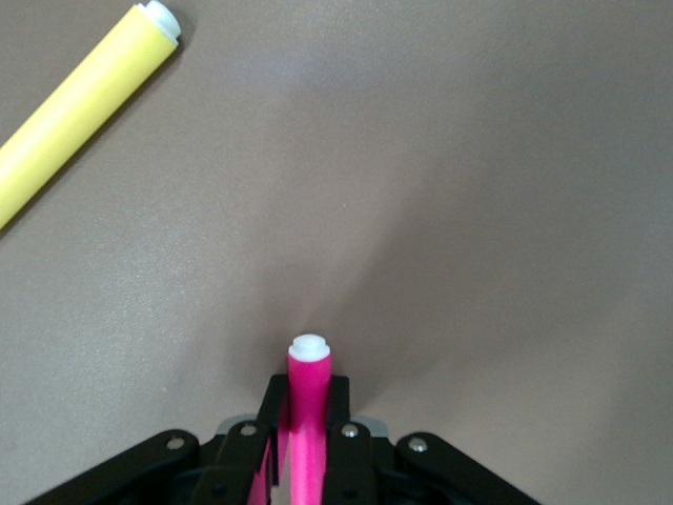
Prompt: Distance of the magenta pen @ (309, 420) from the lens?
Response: 14.6 cm

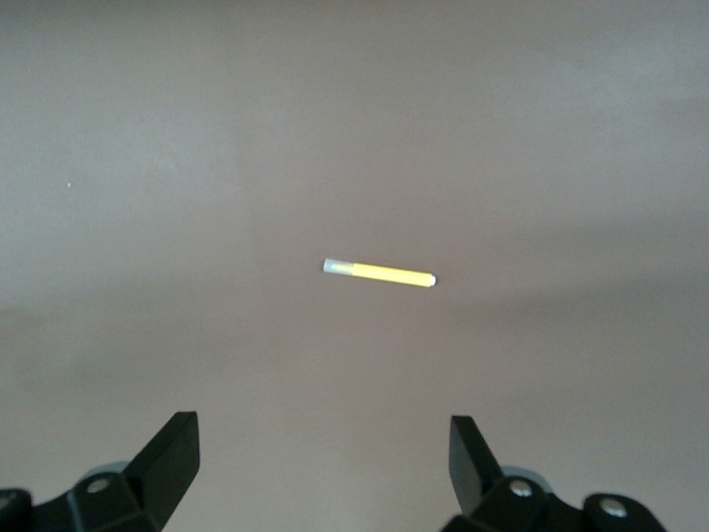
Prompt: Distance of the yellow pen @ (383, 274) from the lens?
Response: 51.1 cm

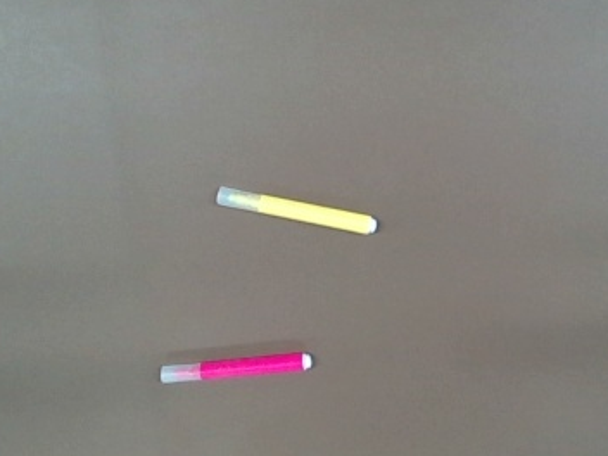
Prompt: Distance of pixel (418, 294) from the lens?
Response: 56.8 cm

